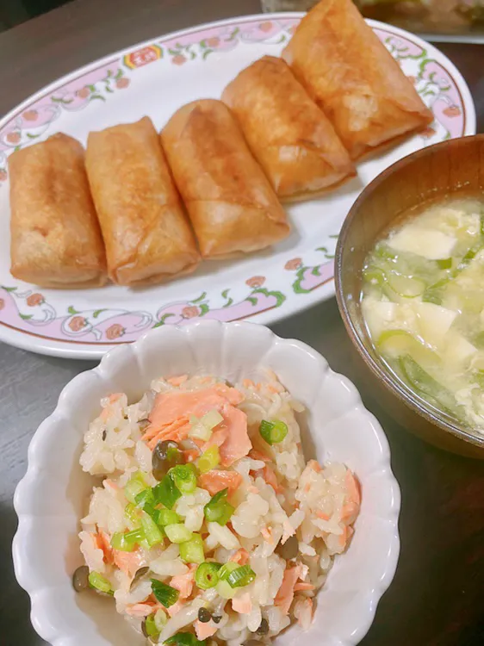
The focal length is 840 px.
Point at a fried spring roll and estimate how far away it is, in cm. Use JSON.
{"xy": [138, 205], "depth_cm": 44.6}
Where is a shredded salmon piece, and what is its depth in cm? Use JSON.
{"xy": [198, 406], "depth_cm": 31.3}
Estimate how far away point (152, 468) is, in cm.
30.2
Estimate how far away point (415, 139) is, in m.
0.46
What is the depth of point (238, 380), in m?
0.34
